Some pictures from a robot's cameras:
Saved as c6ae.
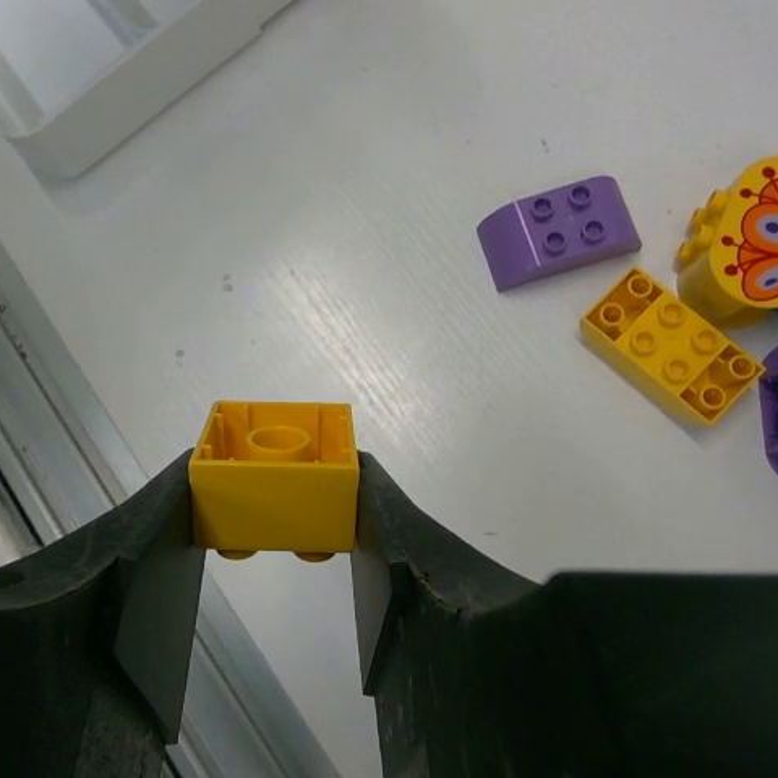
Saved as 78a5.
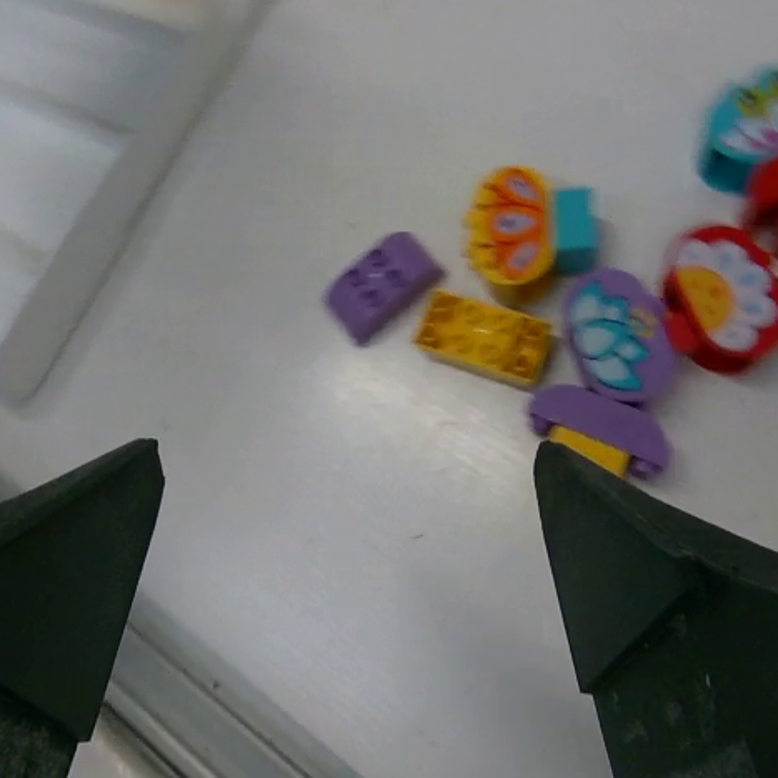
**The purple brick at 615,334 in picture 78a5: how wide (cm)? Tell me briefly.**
About 4.0 cm.

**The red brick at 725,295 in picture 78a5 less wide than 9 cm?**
yes

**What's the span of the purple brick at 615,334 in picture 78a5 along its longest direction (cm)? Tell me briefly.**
6.5 cm.

